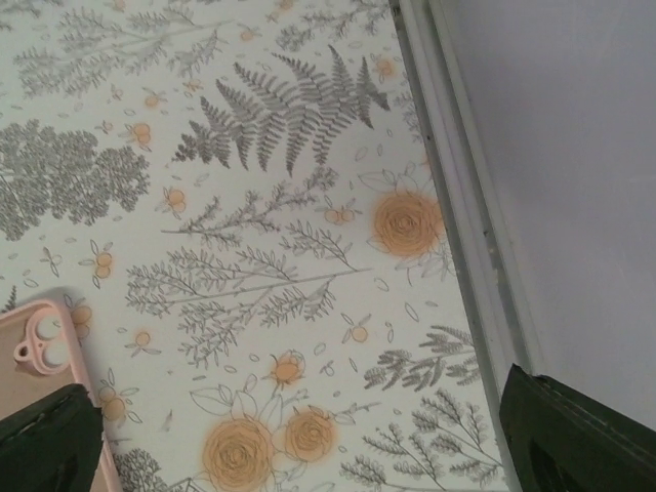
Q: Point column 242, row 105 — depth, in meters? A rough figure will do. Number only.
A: 0.31
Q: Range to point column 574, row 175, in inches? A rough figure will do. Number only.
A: 9
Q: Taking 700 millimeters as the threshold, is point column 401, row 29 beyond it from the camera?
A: Nope
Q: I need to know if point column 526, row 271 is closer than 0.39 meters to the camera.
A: Yep
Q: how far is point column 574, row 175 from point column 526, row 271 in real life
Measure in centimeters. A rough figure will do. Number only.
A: 7
